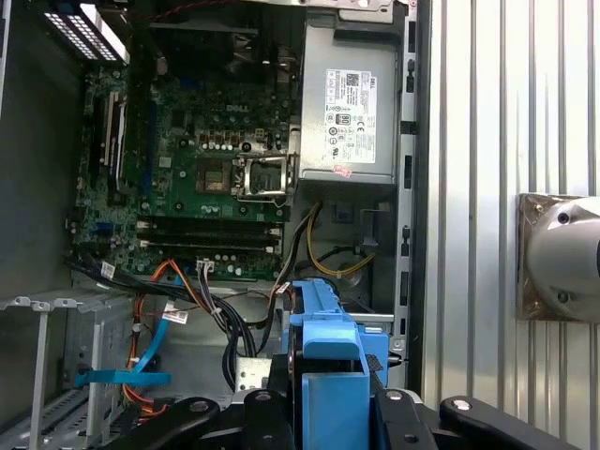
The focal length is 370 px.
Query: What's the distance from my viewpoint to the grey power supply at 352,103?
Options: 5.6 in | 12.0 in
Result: 12.0 in
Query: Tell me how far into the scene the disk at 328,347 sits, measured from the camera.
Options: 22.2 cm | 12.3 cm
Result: 12.3 cm
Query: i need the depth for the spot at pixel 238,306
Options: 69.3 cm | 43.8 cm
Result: 43.8 cm
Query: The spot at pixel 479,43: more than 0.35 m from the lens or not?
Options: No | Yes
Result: Yes
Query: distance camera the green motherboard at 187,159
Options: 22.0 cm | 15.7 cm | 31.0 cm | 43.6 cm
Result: 43.6 cm
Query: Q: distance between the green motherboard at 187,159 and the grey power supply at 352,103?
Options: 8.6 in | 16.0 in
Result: 8.6 in
